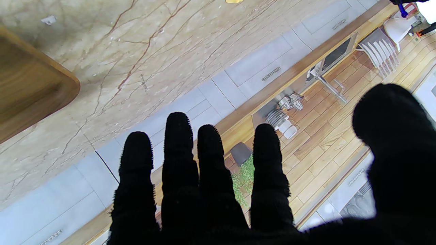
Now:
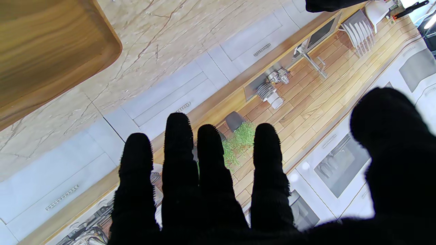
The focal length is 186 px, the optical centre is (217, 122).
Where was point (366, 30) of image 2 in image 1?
[387, 49]
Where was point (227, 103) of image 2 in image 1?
[232, 133]
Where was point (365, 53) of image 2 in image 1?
[389, 73]
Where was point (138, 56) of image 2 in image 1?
[118, 88]
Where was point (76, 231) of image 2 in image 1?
out of view
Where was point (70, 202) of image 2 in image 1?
out of view
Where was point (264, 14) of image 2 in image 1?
[271, 37]
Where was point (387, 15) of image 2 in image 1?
[410, 32]
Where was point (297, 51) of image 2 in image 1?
[310, 74]
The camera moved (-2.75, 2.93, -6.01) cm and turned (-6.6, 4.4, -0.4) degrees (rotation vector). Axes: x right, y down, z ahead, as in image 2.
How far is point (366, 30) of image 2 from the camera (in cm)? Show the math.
In image 1: (387, 49)
Lens distortion: small
Without the rotation = (387, 49) rotated by (6.6, -4.4, 0.4) degrees = (371, 30)
Disparity in x = 371 - 366 = 5 px, too small to triangulate
Depth by eye ≈ 73.0 cm
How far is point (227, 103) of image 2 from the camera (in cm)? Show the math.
In image 1: (232, 133)
Lens distortion: small
Without the rotation = (232, 133) rotated by (6.6, -4.4, 0.4) degrees = (218, 112)
Disparity in x = 218 - 227 = -9 px, too small to triangulate
Depth by eye ≈ 57.7 cm
